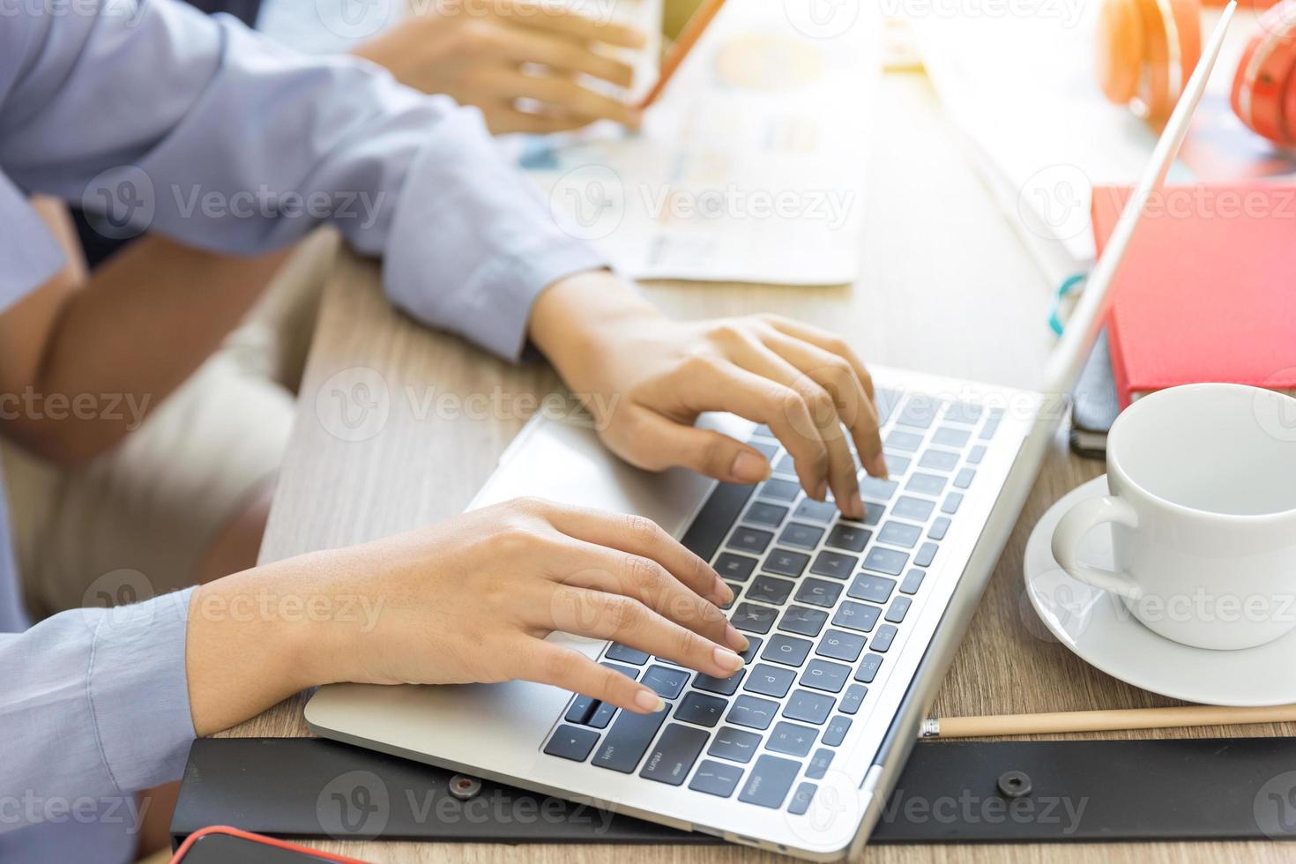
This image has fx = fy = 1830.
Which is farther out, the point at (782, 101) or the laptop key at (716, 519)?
point at (782, 101)
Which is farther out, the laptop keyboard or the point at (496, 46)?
point at (496, 46)
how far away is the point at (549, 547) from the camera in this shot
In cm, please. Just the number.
70.0
